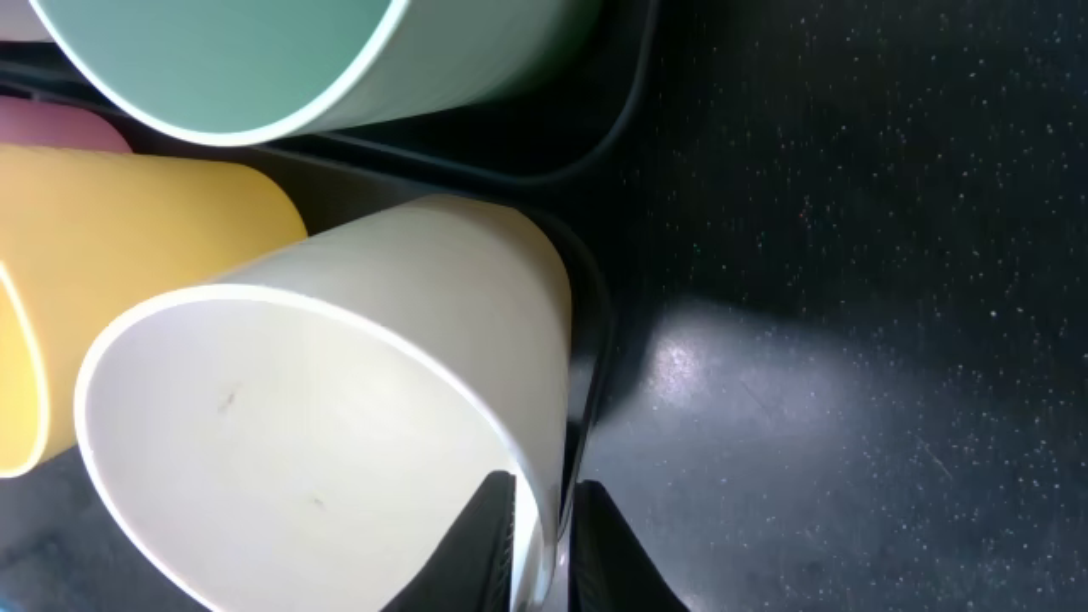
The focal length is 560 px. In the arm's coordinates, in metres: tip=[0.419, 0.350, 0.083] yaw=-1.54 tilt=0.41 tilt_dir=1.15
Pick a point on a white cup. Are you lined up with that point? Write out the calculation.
White cup: pixel (340, 424)
Spot straight below the gripper: (543, 508)
Offset right in the picture ≈ -0.057 m
Offset up in the picture ≈ -0.004 m
Picture right, in the arm's axes = (cos(yaw), sin(yaw)) = (cos(-1.54), sin(-1.54)) = (0.031, -1.000)
Picture up, in the arm's axes = (-sin(yaw), cos(yaw)) = (1.000, 0.031)
Move = offset right × picture right + offset up × picture up = -0.057 × (0.031, -1.000) + (-0.004) × (1.000, 0.031) = (-0.006, 0.057) m
Goal = tip + move = (0.419, 0.350) + (-0.006, 0.057) = (0.413, 0.407) m
Length of the move = √((-0.006)² + 0.057²) = 0.057 m
Lined up (within 0.02 m)? 0.057 ≥ 0.02, so no
